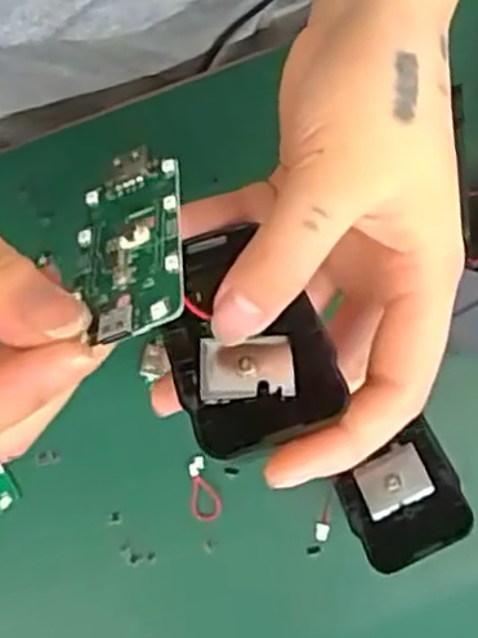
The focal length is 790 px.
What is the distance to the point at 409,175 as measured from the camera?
0.726ft

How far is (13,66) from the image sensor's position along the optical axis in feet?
1.38

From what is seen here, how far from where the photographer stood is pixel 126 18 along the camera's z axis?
1.256ft

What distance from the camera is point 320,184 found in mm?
214

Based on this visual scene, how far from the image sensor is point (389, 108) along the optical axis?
0.21 meters

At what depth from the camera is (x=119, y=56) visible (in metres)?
0.40

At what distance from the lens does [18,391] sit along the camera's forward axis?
18.4 centimetres

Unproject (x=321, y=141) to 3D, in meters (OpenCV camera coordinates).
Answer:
(0.023, -0.050, 0.214)

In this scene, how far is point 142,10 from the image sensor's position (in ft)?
1.25

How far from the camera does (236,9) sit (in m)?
0.41
